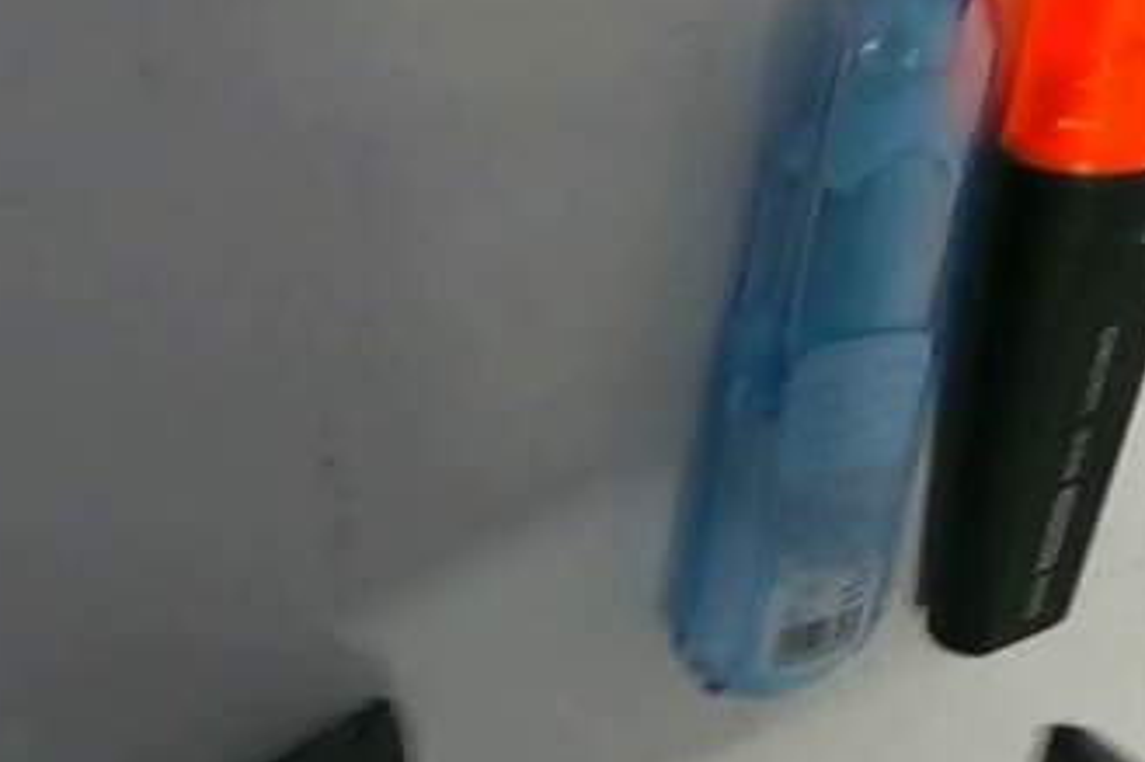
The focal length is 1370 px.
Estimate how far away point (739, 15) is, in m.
0.125
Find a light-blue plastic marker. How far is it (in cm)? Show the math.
Pixel: (826, 318)
Endpoints: (729, 294), (933, 338)
Size in the image = sqrt((933 - 729)^2 + (338 - 294)^2) = 209 px
Real size ≈ 2.2 cm
Distance = focal length * real size / size in the image = 1370 * 2.2 / 209 = 14.4 cm
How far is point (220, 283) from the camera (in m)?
0.114
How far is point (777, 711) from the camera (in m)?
0.191
